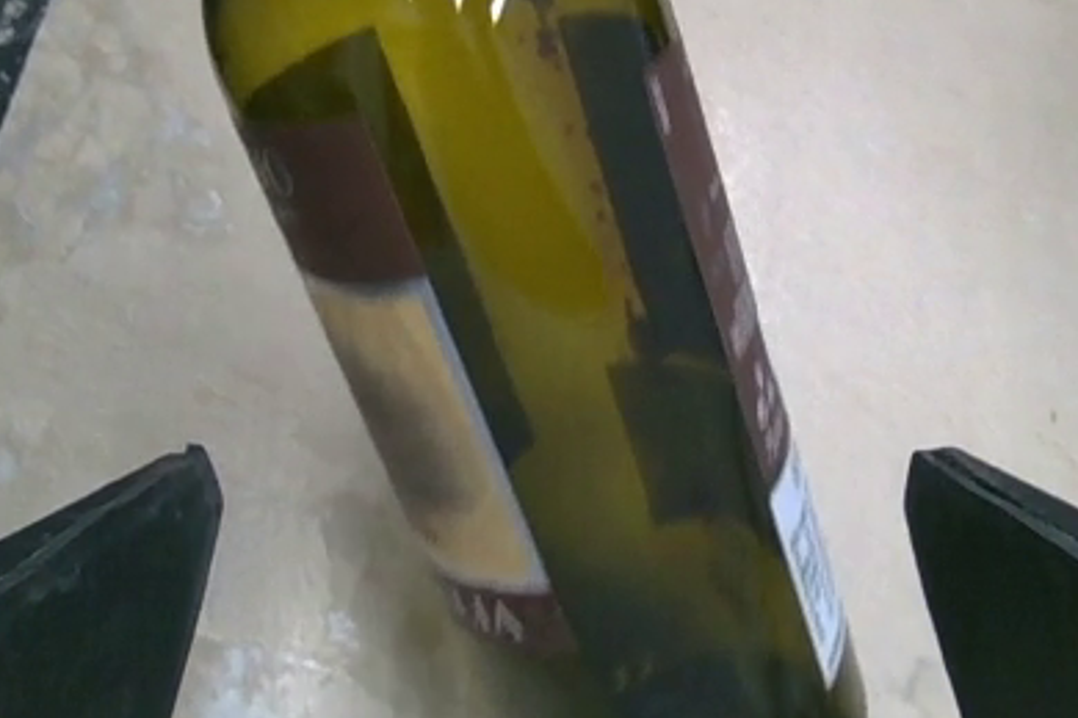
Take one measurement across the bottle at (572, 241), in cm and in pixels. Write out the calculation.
Real size ≈ 6.6 cm
Edge pixels: (323, 325), (721, 192)
Size in the image = √((721 − 323)² + (325 − 192)²) = 420 px
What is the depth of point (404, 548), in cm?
28.6
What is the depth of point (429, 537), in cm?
20.3
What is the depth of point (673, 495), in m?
0.193
